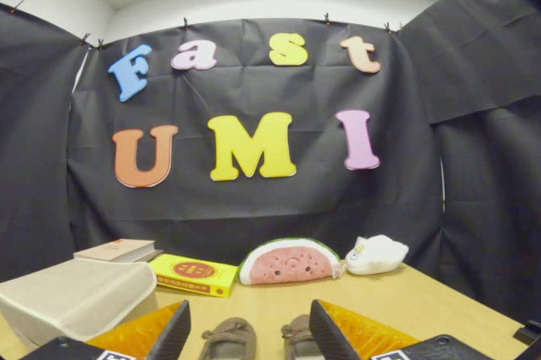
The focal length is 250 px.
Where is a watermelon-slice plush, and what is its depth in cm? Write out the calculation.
Location: (289, 262)
Edge pixels: (241, 265), (337, 256)
Span in the image = √((337 − 241)² + (265 − 256)²) = 96 px
Actual span ≈ 28.1 cm
Distance = focal length × actual span / span in the image = 250 × 28.1 / 96 = 73.2 cm
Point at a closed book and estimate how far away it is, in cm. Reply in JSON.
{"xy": [117, 250], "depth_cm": 66.7}
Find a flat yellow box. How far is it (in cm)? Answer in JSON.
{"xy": [193, 274], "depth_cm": 64.0}
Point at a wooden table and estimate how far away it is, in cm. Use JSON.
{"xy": [433, 304], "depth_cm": 41.4}
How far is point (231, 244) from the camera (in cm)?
99.7
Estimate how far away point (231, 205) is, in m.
1.01
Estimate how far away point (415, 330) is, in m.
0.33
